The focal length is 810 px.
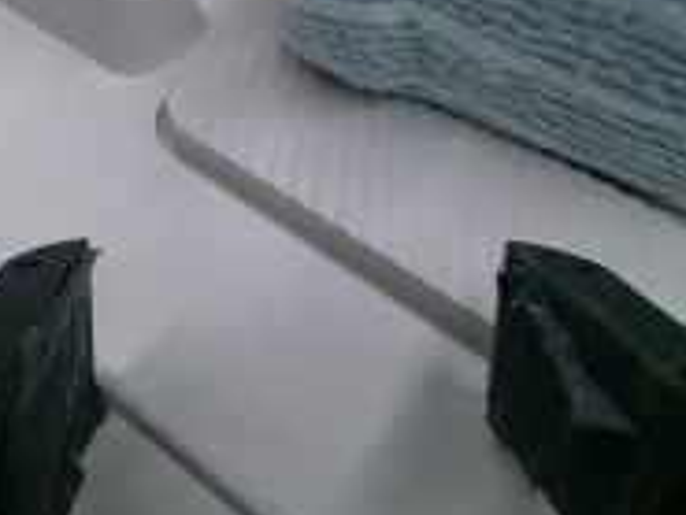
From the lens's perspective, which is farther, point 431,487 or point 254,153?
point 254,153

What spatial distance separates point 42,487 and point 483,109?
0.092 metres

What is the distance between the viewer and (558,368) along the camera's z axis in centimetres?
8.1

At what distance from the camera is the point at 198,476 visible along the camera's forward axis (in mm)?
90

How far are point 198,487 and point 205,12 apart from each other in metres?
0.096

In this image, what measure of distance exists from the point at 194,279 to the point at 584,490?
0.054 metres

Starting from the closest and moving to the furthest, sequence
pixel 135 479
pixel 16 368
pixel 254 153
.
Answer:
pixel 16 368 → pixel 135 479 → pixel 254 153

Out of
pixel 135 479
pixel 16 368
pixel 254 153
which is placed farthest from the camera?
pixel 254 153

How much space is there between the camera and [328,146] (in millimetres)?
130

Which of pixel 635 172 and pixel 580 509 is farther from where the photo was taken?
pixel 635 172

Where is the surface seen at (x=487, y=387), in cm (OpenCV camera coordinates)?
(1.7, 1.6, 9.9)

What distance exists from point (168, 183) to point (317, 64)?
0.035 meters

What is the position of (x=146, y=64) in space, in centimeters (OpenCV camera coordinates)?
(-3.5, -3.4, 13.9)

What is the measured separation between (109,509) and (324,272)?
42 mm

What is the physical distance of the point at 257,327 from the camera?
0.338 ft

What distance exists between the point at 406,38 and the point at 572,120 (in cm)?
3.0

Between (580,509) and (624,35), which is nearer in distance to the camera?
(580,509)

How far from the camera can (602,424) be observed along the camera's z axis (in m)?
0.074

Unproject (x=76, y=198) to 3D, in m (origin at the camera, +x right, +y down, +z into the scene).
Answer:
(-0.040, -0.009, 0.117)

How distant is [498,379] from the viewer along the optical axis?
9.6 cm

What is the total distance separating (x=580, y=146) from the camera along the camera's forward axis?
0.427ft

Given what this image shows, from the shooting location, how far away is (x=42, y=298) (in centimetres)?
7.7

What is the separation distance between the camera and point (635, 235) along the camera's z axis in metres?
0.124
